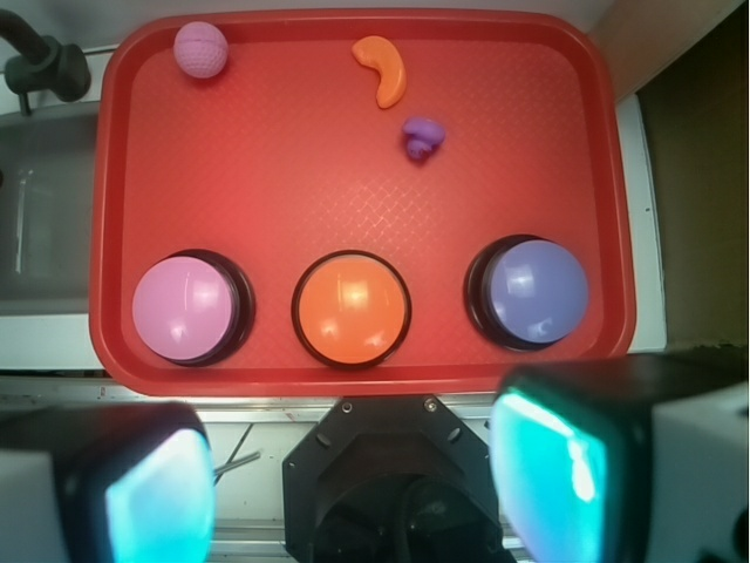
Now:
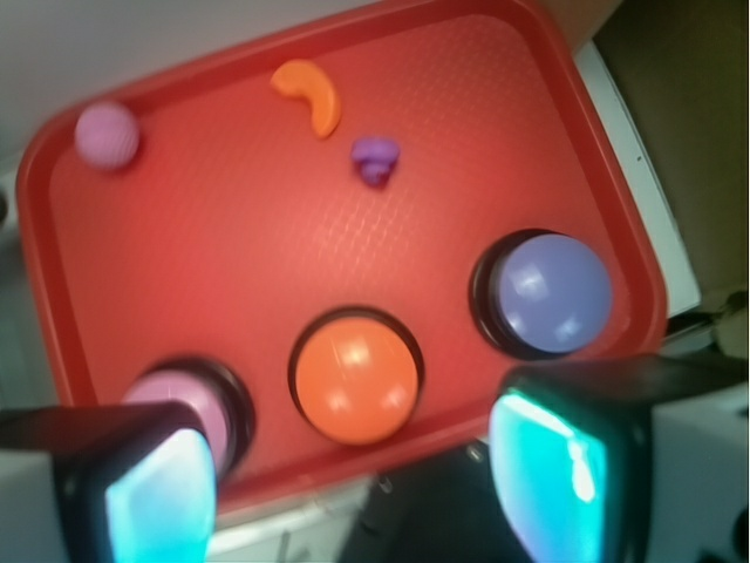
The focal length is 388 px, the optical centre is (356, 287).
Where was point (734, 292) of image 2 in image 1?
[698, 346]
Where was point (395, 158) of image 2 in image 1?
[439, 143]
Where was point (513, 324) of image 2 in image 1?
[498, 310]
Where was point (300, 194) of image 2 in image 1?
[349, 148]
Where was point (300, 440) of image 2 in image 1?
[286, 354]
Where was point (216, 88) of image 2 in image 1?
[304, 39]
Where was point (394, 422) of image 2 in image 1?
[369, 358]
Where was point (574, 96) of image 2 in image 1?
[606, 138]
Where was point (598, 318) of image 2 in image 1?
[568, 322]
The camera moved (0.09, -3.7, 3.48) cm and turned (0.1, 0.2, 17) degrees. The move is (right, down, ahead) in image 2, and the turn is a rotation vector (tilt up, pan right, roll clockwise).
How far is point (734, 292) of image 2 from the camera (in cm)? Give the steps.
In image 1: (698, 346)
Lens distortion: too large to triangulate
Depth ≈ 23.9 cm
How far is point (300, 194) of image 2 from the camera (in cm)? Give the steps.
In image 1: (349, 148)
Lens distortion: small
Without the rotation = (349, 148) rotated by (-0.1, -0.2, -17) degrees = (307, 157)
Shift in y = 157 − 194 = -37 px
Pixels from centre = 157 − 287 = -130 px
Depth = (focal length × move down − pixels from centre × move ahead) / shift = (388 × (-3.7) − (-130) × 3.48) / (-37) = (-1435.6 − (-452.4)) / (-37) = -983.2 / (-37) = 26.6 cm
